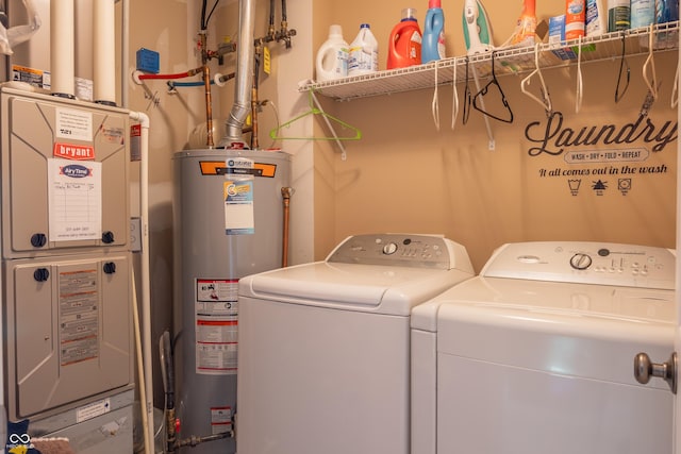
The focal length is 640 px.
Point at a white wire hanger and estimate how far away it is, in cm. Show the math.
Pixel: (579, 79)
Edges: (578, 113), (580, 35)
Apparent size = √((580 - 578)² + (113 - 35)²) = 78 px
True size ≈ 23.3 cm
Depth = focal length × true size / apparent size = 640 × 23.3 / 78 = 191.2 cm
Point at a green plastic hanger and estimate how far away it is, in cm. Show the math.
Pixel: (327, 120)
Edges: (271, 130), (361, 131)
Apparent size = √((361 - 271)² + (131 - 130)²) = 90 px
True size ≈ 34.4 cm
Depth = focal length × true size / apparent size = 640 × 34.4 / 90 = 244.6 cm
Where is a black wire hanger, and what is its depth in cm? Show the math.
Pixel: (501, 94)
Edges: (492, 51), (499, 120)
Apparent size = √((499 - 492)² + (120 - 51)²) = 69 px
True size ≈ 23.9 cm
Depth = focal length × true size / apparent size = 640 × 23.9 / 69 = 221.7 cm
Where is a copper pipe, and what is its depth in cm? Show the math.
Pixel: (206, 89)
Edges: (203, 30), (211, 147)
Apparent size = √((211 - 203)² + (147 - 30)²) = 117 px
True size ≈ 45.8 cm
Depth = focal length × true size / apparent size = 640 × 45.8 / 117 = 250.5 cm
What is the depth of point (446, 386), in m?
1.570
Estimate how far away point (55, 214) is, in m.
1.784
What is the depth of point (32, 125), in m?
1.732
